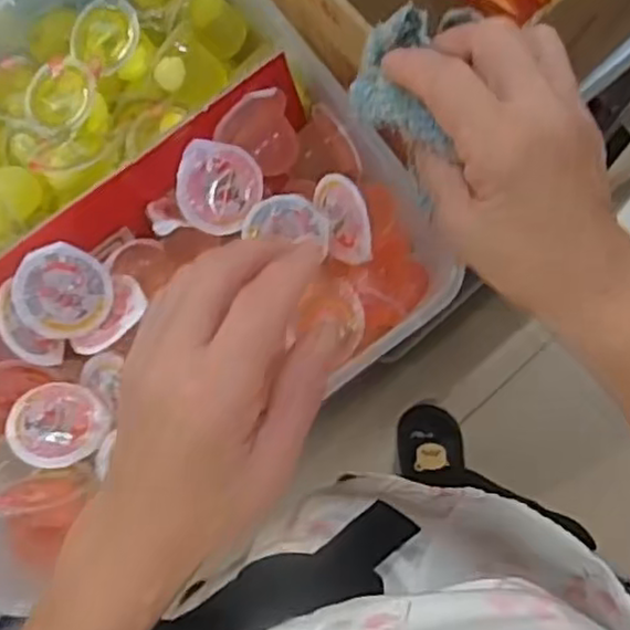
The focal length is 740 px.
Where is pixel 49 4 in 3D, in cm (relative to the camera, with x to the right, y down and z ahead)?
(-15.8, -18.6, 45.3)

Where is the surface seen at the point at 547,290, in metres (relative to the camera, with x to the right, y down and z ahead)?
(0.097, -0.010, 0.301)

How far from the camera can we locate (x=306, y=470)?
1299 millimetres

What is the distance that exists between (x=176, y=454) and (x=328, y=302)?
14.4 centimetres

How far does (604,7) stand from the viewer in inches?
16.04

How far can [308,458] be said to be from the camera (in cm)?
129.0

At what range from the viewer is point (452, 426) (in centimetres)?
125.5

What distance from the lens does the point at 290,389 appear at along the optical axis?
302 millimetres

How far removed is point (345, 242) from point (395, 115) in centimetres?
10.6

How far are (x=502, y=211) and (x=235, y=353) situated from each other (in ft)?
0.40

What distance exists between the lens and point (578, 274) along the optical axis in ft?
0.98

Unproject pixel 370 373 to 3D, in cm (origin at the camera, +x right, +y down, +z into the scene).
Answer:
(10.0, 9.9, 127.1)

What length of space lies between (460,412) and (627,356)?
3.180 ft

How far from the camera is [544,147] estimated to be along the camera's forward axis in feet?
0.94

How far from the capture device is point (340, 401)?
4.225 feet

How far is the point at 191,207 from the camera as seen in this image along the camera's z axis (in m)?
0.41

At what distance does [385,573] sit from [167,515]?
0.488 ft
